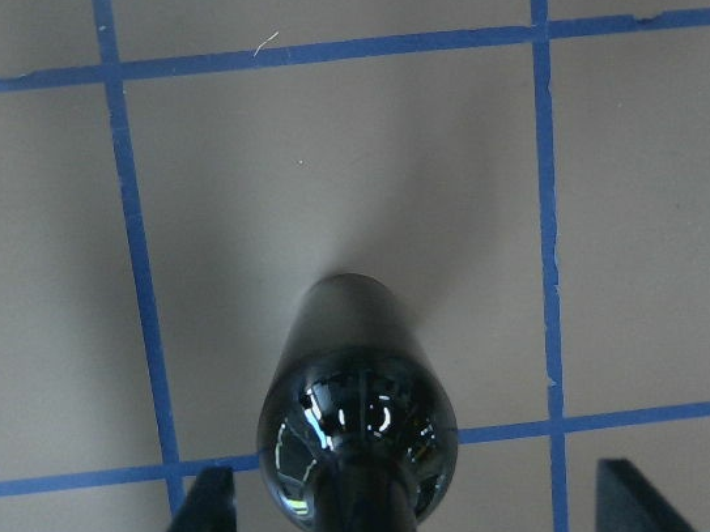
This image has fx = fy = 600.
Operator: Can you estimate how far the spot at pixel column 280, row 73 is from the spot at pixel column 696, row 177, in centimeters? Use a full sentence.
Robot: A string stretched from the spot at pixel column 696, row 177 to the spot at pixel column 280, row 73 would measure 25.1 cm.
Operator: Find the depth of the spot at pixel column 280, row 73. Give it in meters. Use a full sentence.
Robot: The spot at pixel column 280, row 73 appears at a camera distance of 0.336 m.
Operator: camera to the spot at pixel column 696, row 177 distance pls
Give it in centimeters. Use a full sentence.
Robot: Relative to the camera, the spot at pixel column 696, row 177 sits at a depth of 35.2 cm.
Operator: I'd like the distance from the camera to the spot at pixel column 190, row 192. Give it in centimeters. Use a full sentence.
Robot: The estimated depth of the spot at pixel column 190, row 192 from the camera is 34.8 cm.
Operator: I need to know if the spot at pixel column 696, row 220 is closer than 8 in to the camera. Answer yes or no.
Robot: No.
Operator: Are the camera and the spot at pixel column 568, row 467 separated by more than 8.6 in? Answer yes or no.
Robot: Yes.
